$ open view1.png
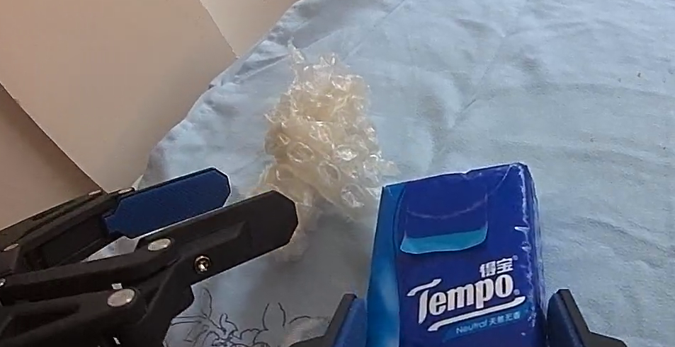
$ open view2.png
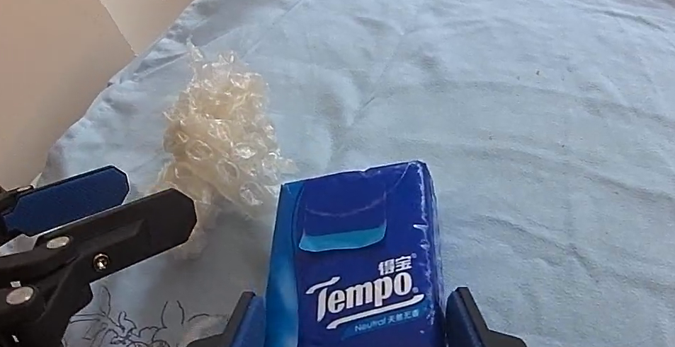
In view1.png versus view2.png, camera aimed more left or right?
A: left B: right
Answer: A
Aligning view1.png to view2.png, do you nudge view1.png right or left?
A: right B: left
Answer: B
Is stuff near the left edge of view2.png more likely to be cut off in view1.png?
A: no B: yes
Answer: A
